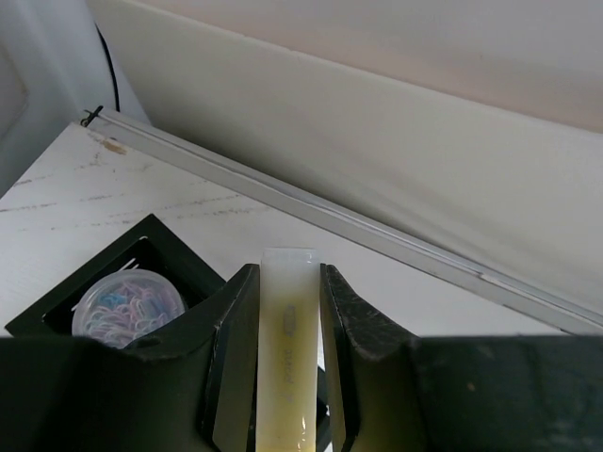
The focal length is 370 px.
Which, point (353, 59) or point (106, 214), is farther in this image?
point (106, 214)

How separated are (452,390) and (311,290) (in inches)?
4.56

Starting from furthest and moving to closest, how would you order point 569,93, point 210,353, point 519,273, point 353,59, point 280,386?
point 519,273
point 353,59
point 569,93
point 280,386
point 210,353

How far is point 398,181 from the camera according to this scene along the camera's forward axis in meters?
0.392

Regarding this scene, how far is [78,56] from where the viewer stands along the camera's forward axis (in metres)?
0.519

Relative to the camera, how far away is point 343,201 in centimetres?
47.3

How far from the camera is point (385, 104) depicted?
31.1 cm

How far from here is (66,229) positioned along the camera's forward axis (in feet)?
1.204

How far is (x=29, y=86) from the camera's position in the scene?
0.461 metres

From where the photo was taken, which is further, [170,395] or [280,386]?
[280,386]

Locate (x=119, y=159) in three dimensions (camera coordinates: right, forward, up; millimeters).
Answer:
(-208, 412, 81)

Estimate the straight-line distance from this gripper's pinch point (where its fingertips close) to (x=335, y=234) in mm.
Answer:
284

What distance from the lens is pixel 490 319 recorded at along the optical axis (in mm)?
427

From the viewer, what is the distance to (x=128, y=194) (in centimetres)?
39.7

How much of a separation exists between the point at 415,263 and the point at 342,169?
14.5 cm

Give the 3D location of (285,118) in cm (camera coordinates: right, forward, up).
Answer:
(-2.0, 38.5, 11.8)

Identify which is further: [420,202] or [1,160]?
[1,160]

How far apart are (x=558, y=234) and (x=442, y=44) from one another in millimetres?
229

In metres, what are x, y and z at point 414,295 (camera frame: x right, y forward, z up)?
(0.125, 0.418, -0.073)

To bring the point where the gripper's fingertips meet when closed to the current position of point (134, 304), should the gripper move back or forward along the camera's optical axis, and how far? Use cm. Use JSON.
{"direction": "forward", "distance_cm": 7.0}

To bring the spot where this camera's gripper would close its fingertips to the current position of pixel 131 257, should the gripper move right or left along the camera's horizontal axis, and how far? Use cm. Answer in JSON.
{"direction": "left", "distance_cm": 11.2}

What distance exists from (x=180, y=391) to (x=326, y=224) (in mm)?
393

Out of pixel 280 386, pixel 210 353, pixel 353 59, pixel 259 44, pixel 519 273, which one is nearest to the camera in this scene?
pixel 210 353

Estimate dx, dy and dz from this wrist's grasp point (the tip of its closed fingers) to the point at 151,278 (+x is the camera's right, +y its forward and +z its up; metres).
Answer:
(-0.088, 0.075, -0.013)

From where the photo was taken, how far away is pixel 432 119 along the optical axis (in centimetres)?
30.3

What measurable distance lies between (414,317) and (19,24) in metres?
0.556

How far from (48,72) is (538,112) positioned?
0.567m
